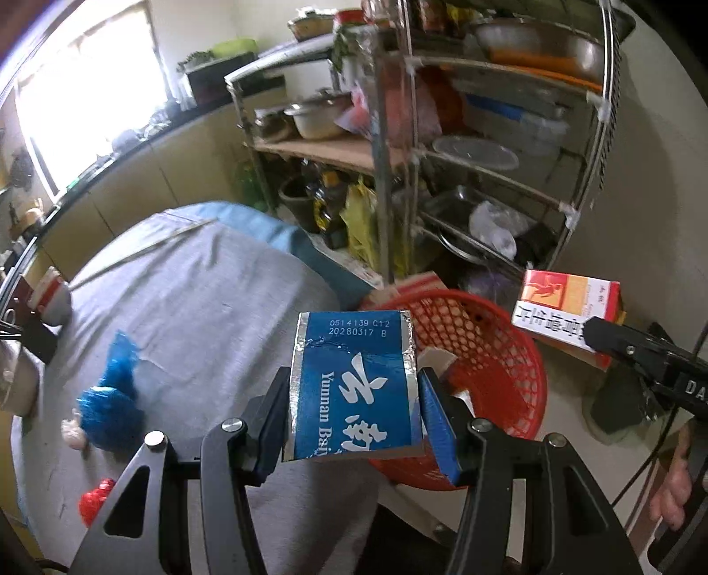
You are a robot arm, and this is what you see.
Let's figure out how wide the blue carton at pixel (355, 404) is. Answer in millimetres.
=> 52 millimetres
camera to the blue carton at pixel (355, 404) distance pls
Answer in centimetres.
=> 10.0 centimetres
